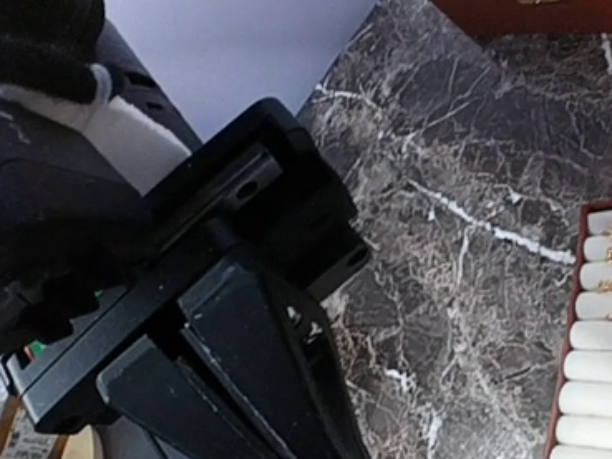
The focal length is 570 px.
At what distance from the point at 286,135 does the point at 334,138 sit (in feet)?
1.41

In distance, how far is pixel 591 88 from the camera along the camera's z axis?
1.045 feet

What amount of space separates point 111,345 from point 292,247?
0.184 feet

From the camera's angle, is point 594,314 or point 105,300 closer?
point 105,300

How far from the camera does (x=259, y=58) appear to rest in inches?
26.31

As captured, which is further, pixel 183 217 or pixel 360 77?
pixel 360 77

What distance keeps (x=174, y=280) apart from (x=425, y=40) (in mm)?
443

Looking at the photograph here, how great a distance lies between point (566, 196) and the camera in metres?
0.30

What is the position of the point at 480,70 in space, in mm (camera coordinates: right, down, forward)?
(133, -125, 417)

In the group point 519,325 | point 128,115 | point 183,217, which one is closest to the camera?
point 128,115

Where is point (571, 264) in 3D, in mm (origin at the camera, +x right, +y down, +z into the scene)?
(143, 18, 283)

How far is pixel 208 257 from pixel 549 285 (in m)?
0.23

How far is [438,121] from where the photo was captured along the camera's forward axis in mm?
431

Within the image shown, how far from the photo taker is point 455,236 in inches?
14.41

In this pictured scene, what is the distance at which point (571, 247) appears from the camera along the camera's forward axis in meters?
0.29

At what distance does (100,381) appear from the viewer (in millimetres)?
120

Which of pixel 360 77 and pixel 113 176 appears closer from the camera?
pixel 113 176

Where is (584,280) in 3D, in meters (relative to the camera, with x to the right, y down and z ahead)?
(0.133, 0.024, 0.248)

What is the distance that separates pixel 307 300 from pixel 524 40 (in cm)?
32.5

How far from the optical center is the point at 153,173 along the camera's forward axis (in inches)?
5.00

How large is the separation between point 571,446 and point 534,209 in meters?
0.15

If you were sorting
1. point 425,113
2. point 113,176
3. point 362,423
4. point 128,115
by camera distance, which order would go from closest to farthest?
point 113,176 → point 128,115 → point 362,423 → point 425,113

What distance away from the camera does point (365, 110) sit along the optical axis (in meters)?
0.53
